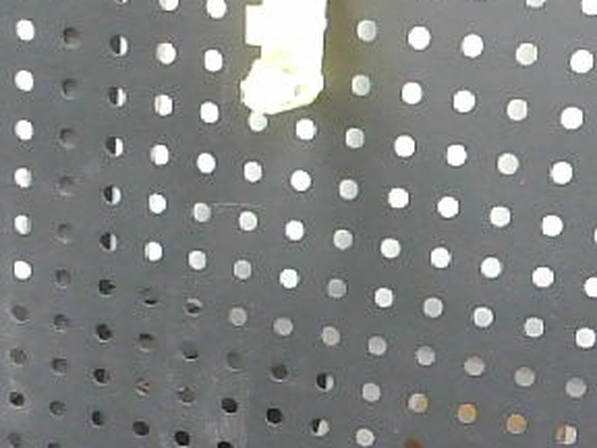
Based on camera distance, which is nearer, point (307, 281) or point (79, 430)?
point (307, 281)

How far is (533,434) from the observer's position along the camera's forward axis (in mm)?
317

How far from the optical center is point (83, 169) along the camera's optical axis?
0.355m

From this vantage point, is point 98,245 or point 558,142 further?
point 98,245

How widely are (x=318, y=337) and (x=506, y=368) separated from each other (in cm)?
6.3

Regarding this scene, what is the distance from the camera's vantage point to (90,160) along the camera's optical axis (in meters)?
0.354

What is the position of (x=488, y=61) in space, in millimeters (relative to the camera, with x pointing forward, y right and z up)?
(302, 56, 48)

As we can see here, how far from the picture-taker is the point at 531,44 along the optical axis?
296 mm

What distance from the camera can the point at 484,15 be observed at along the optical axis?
30.0cm

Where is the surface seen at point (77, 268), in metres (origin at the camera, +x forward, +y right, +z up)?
(0.363, -0.075, -0.016)

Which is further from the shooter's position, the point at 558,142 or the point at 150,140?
the point at 150,140

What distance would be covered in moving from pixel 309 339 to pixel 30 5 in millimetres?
140

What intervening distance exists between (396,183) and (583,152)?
0.058 metres

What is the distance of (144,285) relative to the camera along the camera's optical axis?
14.00 inches

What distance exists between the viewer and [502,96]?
0.302 metres

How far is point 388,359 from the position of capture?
1.081 feet

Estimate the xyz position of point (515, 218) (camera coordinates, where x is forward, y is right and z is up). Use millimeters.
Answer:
(308, 66, 2)

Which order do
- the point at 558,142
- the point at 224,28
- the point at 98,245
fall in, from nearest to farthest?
the point at 558,142
the point at 224,28
the point at 98,245

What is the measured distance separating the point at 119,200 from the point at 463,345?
124 millimetres

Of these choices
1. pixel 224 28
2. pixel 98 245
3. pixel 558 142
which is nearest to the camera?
pixel 558 142

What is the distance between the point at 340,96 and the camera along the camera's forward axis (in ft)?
1.042

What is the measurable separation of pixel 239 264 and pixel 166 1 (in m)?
0.086

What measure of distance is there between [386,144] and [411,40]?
32 mm
